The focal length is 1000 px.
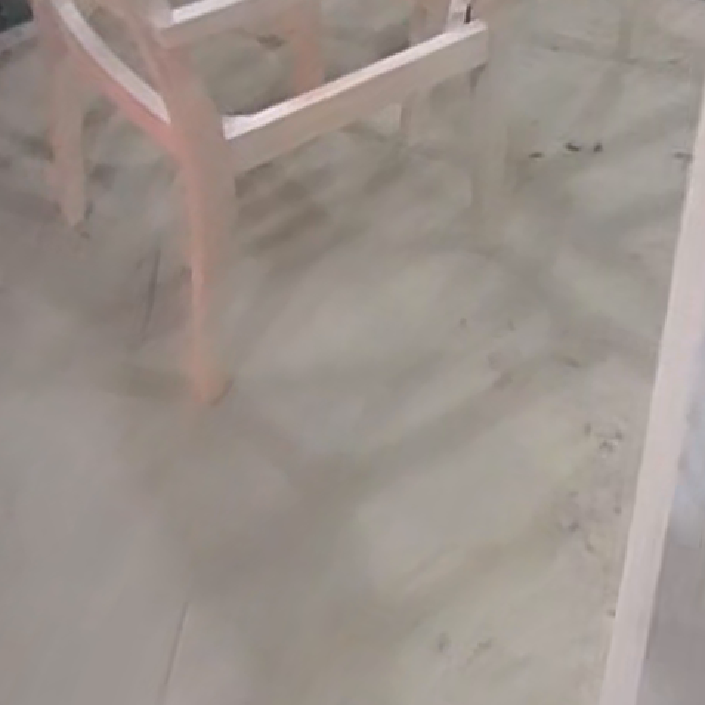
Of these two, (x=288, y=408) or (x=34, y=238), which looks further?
(x=34, y=238)

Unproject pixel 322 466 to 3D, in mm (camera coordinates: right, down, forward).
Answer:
(-39, 147, 1341)

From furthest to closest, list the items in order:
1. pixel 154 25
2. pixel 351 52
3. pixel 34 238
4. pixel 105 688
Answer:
pixel 351 52 > pixel 34 238 > pixel 105 688 > pixel 154 25

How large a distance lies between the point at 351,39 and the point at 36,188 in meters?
0.626

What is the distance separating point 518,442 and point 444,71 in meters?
0.507

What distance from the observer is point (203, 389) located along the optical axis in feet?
4.676

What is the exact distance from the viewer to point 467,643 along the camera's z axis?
1201 mm

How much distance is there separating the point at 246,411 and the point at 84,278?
1.374 ft

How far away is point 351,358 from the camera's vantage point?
4.789 feet

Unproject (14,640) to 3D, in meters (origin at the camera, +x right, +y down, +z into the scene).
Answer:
(-0.400, 0.336, 1.228)

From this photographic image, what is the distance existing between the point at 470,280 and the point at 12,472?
717 millimetres

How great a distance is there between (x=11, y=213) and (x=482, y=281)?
74.9 centimetres

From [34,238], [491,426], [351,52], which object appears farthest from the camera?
[351,52]

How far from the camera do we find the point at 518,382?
56.67 inches

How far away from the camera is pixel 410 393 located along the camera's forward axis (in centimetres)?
142.8

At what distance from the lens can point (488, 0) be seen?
1.276 metres

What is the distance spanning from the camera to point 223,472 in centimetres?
132.4

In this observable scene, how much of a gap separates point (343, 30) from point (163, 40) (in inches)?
32.69

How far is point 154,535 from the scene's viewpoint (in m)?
1.277

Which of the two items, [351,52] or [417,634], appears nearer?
[417,634]

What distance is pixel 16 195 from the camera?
1573 millimetres

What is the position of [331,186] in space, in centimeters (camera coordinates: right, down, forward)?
(-3.6, -28.7, 170.9)

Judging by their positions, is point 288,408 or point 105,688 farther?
point 288,408
